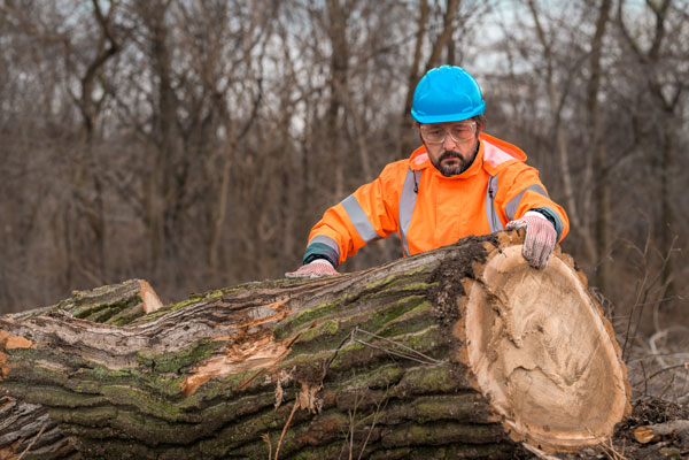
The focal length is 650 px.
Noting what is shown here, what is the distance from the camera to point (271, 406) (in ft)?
8.20

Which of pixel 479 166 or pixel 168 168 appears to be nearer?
pixel 479 166

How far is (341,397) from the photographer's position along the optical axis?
239cm

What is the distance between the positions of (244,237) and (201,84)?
296cm

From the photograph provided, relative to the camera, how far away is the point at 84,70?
1338 cm

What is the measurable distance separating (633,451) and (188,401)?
172cm

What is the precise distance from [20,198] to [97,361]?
10.8m

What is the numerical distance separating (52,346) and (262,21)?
857 cm

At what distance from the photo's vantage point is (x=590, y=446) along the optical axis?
95.7 inches

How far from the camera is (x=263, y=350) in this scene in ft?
8.69

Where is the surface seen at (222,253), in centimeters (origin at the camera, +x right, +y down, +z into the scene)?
(-237, 46, 1268)

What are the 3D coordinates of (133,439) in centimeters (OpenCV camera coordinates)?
(-86, 85, 266)

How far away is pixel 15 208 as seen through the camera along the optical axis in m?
12.5

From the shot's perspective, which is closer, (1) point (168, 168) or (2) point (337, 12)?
(2) point (337, 12)

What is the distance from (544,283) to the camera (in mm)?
2564

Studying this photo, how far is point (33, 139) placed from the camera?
35.0ft

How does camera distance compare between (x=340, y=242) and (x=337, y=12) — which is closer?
(x=340, y=242)

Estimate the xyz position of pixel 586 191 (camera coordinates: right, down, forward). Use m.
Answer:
(3.73, -0.59, 10.09)

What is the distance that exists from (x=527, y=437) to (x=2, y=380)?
2158mm

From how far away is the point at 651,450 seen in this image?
8.22 feet

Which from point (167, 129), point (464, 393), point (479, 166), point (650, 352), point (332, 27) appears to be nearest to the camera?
point (464, 393)

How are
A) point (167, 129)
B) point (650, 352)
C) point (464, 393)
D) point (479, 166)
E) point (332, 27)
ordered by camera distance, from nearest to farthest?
point (464, 393) → point (479, 166) → point (650, 352) → point (332, 27) → point (167, 129)

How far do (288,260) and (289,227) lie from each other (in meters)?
0.63
